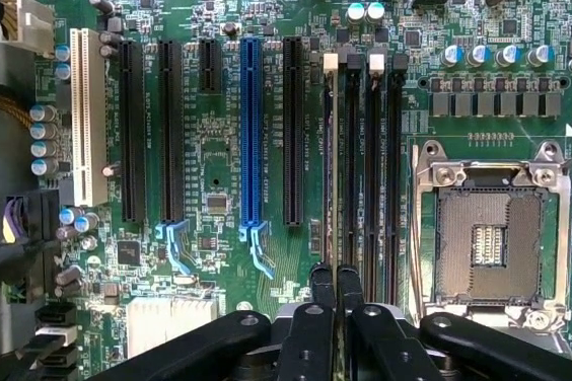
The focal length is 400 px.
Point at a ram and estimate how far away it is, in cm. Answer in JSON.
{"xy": [331, 166], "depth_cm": 19.5}
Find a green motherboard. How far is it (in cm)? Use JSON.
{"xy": [218, 147], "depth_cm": 20.2}
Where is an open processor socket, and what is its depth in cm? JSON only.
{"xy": [487, 241], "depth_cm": 19.3}
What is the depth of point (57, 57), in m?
0.198
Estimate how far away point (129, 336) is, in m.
0.202
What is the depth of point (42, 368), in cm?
20.7
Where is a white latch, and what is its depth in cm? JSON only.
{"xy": [331, 64], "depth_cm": 17.8}
